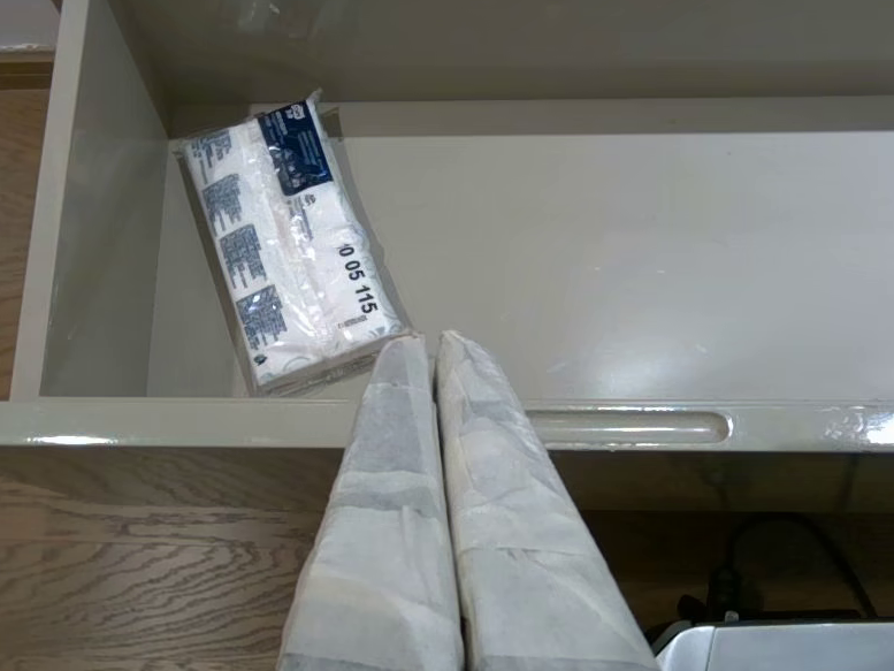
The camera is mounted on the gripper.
What size is the plastic wrap @ <308, 289> along its longest edge?
Around 194 mm.
Ignore everything else; how wide is the plastic wrap @ <308, 289>?
Around 100 mm.
Let me know the depth of the plastic wrap @ <308, 289>.
Around 492 mm.
